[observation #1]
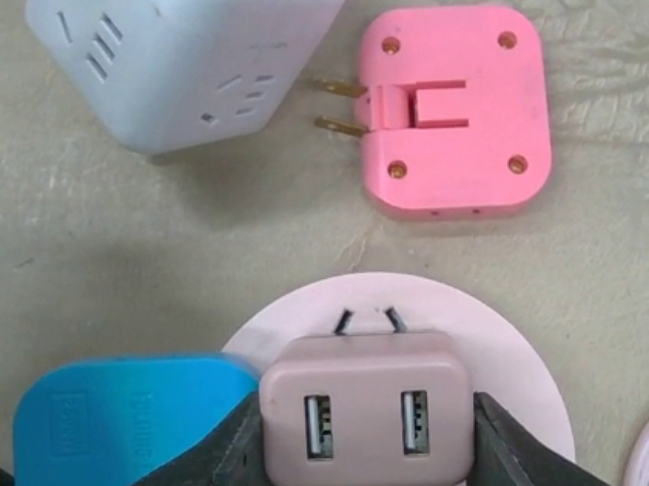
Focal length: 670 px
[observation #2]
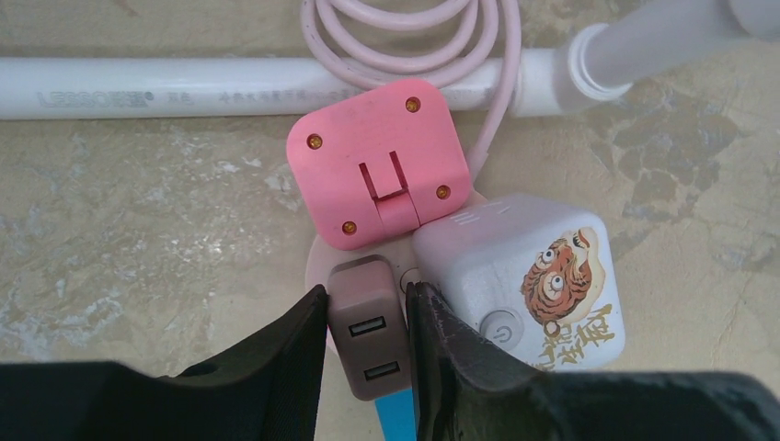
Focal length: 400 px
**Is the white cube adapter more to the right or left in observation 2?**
right

